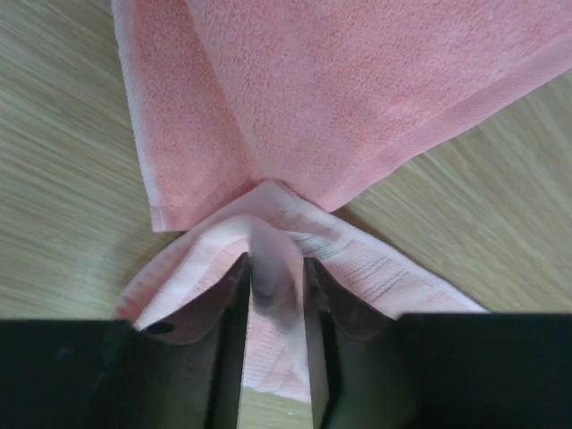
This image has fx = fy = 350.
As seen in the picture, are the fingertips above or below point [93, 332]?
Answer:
above
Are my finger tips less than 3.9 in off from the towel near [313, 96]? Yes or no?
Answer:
yes
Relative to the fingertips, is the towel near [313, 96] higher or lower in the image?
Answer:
higher
